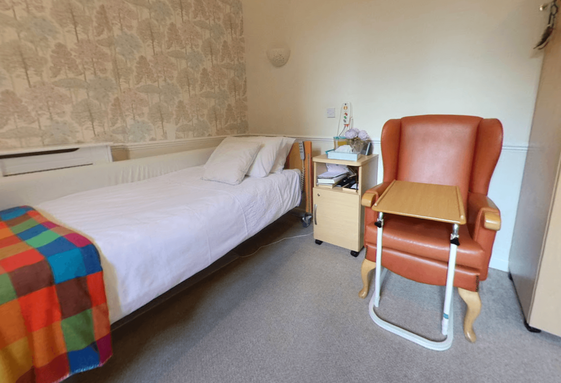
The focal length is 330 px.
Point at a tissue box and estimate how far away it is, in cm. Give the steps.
Pixel: (342, 156)
Opposite edges: (325, 153), (359, 156)
Span in the image = sqrt((359 - 325)^2 + (156 - 153)^2) = 34 px
Real span ≈ 22.0 cm
Depth = focal length * real span / span in the image = 330 * 22.0 / 34 = 213.5 cm
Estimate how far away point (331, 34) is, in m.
2.37
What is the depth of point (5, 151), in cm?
172.6
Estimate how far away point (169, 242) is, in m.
1.43
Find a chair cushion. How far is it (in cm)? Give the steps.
Pixel: (427, 240)
Opposite edges: (366, 225), (486, 257)
Span in the image = sqrt((486 - 366)^2 + (257 - 225)^2) = 124 px
Real span ≈ 57.5 cm
Depth = focal length * real span / span in the image = 330 * 57.5 / 124 = 153.0 cm
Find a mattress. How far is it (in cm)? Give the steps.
Pixel: (170, 226)
Opposite edges: (96, 244), (298, 193)
Span in the image = sqrt((298 - 96)^2 + (244 - 193)^2) = 208 px
Real span ≈ 100.8 cm
Depth = focal length * real span / span in the image = 330 * 100.8 / 208 = 159.9 cm
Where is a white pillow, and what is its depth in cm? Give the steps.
Pixel: (230, 161)
Opposite edges: (203, 179), (258, 142)
Span in the image = sqrt((258 - 203)^2 + (179 - 142)^2) = 66 px
Real span ≈ 44.7 cm
Depth = focal length * real span / span in the image = 330 * 44.7 / 66 = 223.5 cm
